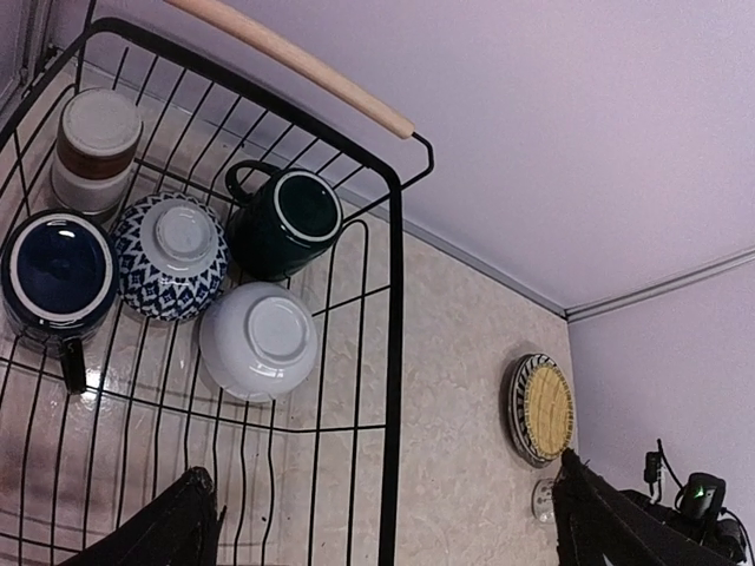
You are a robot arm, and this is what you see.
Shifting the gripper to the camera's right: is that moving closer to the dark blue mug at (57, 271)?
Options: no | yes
no
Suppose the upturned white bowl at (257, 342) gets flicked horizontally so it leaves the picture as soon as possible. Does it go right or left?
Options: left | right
left
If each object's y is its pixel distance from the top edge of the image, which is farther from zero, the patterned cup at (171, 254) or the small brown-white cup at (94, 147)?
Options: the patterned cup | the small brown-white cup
the patterned cup
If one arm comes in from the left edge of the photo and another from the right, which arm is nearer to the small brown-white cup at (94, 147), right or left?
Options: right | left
left
